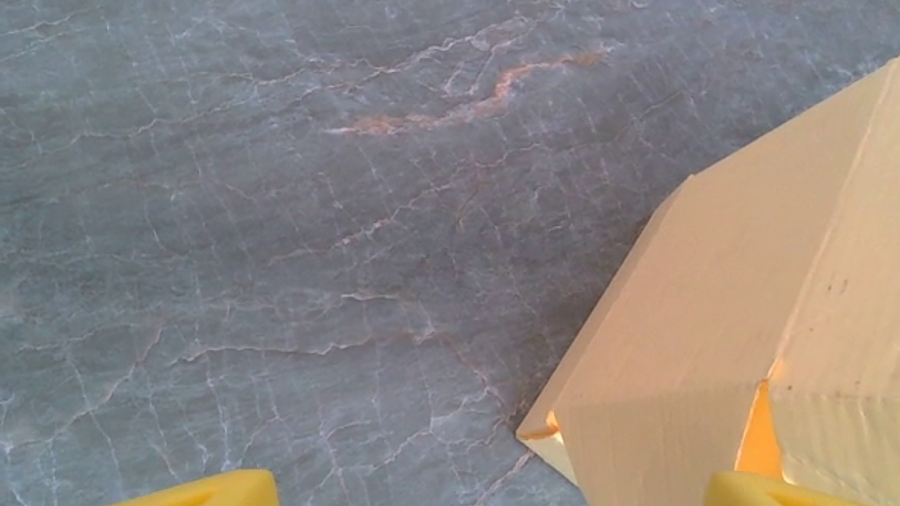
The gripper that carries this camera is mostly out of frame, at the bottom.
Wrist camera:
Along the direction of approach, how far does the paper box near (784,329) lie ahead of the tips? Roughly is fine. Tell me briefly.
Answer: Roughly 6 centimetres ahead of the tips.
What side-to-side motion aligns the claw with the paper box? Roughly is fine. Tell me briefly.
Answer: 7 centimetres right or so.
